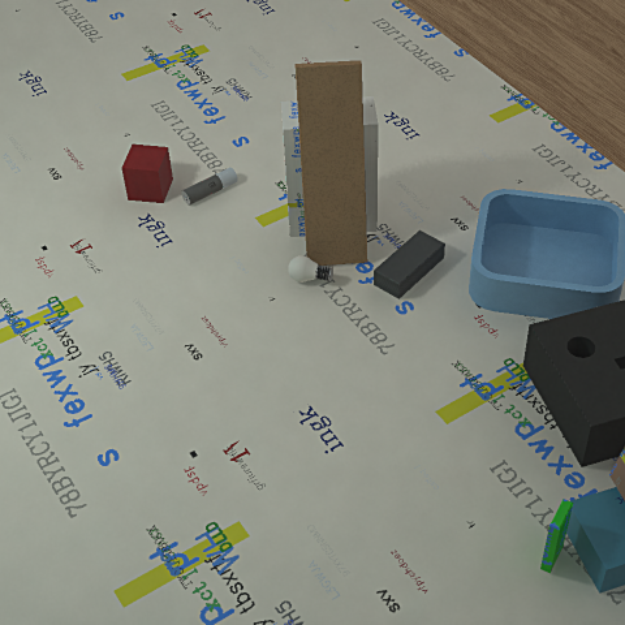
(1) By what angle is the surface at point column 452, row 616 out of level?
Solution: 0 degrees.
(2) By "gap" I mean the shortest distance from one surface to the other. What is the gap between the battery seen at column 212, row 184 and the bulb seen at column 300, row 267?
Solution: 11.9 centimeters.
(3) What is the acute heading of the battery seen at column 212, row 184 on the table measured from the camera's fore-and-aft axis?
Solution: 55 degrees.
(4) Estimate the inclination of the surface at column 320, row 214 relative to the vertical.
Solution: 16 degrees.
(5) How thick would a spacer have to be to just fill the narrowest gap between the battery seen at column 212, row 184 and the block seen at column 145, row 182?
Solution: 1.5 centimeters.
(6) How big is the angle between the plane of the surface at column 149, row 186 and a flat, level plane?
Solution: 90 degrees.
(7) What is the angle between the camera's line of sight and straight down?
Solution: 44 degrees.
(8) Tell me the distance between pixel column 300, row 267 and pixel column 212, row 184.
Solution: 13.7 centimeters.
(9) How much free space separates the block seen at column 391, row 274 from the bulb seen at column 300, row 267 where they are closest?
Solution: 3.3 centimeters.
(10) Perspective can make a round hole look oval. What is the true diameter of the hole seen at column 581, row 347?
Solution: 2.1 centimeters.
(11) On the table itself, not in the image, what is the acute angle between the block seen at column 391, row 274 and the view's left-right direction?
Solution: 49 degrees.
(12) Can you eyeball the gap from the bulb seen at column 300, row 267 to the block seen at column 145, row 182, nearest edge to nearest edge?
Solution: 14.4 centimeters.
